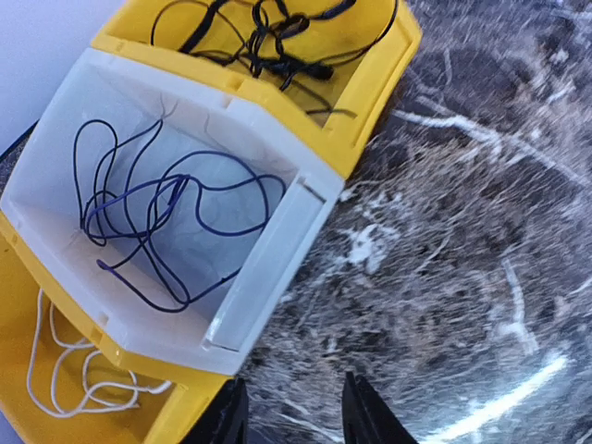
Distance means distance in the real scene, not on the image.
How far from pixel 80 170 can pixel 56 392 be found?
0.508 ft

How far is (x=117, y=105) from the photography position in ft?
0.60

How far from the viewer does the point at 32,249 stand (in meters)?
0.13

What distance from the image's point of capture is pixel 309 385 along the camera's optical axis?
7.05 inches

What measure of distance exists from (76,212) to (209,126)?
11.8 cm

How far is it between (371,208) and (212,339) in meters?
0.12

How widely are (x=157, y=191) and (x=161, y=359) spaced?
0.12m

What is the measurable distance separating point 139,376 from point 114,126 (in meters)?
0.17

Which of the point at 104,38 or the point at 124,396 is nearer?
the point at 104,38

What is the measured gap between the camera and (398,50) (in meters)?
0.17

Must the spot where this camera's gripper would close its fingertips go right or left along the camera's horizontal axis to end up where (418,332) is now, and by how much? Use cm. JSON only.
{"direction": "right", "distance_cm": 7.6}

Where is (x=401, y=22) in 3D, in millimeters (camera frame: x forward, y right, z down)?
(157, 69, -121)

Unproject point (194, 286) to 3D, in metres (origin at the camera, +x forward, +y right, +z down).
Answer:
(0.193, -0.059, 0.040)

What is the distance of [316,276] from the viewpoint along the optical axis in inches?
7.47

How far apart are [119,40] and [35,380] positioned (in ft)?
0.74

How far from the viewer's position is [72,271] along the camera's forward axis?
0.13 metres

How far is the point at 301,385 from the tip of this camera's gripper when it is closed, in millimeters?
99

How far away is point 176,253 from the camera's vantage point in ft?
0.66

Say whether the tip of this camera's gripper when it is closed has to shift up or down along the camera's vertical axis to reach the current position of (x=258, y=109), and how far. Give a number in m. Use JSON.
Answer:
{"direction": "up", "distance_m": 0.102}

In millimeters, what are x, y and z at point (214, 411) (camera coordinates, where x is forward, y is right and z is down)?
(71, -19, 49)

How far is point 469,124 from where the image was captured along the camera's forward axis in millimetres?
189

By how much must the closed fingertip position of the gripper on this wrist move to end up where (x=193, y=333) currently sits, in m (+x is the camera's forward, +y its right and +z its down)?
(0.061, -0.052, 0.003)

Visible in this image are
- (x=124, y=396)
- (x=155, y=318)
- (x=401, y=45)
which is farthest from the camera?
(x=124, y=396)

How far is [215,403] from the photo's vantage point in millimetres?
75

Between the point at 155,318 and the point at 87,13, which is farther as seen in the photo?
the point at 87,13

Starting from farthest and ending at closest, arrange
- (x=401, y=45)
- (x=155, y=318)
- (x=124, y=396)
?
(x=124, y=396) → (x=401, y=45) → (x=155, y=318)
